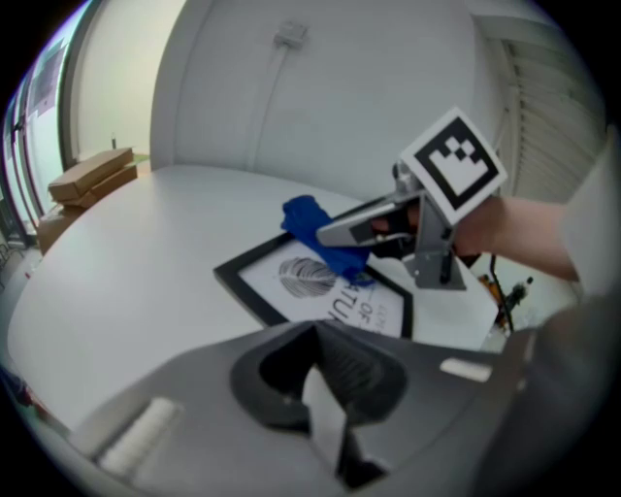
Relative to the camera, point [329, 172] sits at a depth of 53.7 centimetres.
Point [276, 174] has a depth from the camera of 49.6 centimetres.
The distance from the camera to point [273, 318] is 10.6 centimetres.
